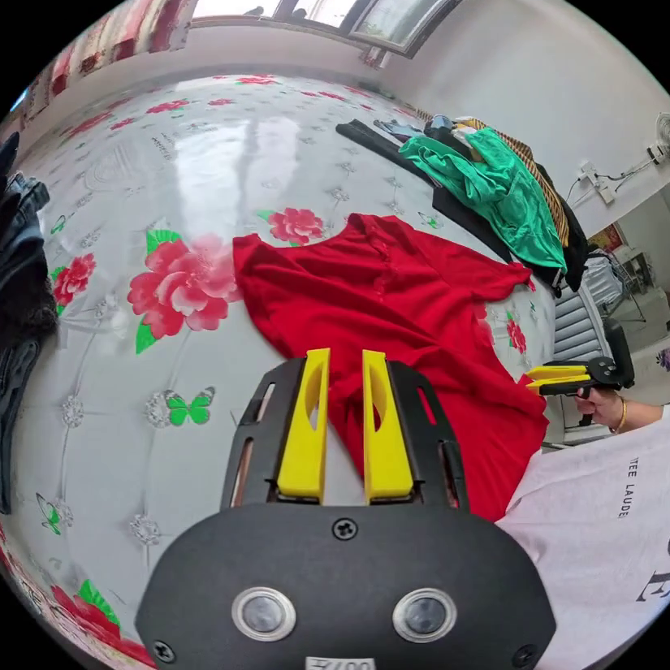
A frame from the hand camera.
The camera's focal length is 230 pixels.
Camera-wise, pixel <450, 447> or pixel <407, 236>, which is closer?
A: pixel <407, 236> B: pixel <450, 447>
Answer: B
Camera-wise, pixel <393, 392> or the half-folded red long sleeve located at <396, 296>, which is closer?
A: the half-folded red long sleeve located at <396, 296> B: pixel <393, 392>
Answer: B
Camera-wise, pixel <528, 369> or pixel <430, 216>, which is closer?
A: pixel <528, 369> B: pixel <430, 216>
Answer: A
